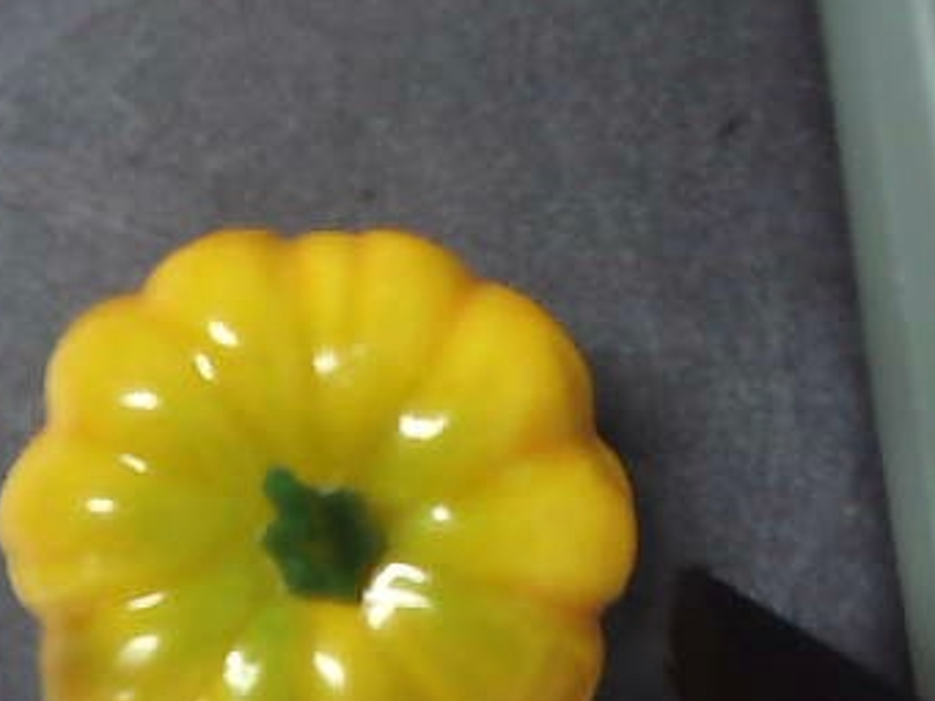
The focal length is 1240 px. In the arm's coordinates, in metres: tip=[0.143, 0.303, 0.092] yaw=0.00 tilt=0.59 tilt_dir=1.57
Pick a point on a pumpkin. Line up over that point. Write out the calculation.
Pumpkin: at (320, 537)
Where the gripper would land: (297, 614)
Gap right in the image ≈ 0.003 m
Gap up in the image ≈ 0.008 m
Image right, in the arm's axes = (cos(yaw), sin(yaw)) = (cos(0.00), sin(0.00)) = (1.000, 0.000)
Image up, in the arm's axes = (-sin(yaw), cos(yaw)) = (0.000, 1.000)
Move = gap right × image right + gap up × image up = 0.003 × (1.000, 0.000) + 0.008 × (0.000, 1.000) = (0.003, 0.008) m
New position = tip + move = (0.143, 0.303) + (0.003, 0.008) = (0.146, 0.311) m
Distance to move = √(0.003² + 0.008²) = 0.009 m
Lined up before moving (within 0.02 m)? 0.009 < 0.02, so yes
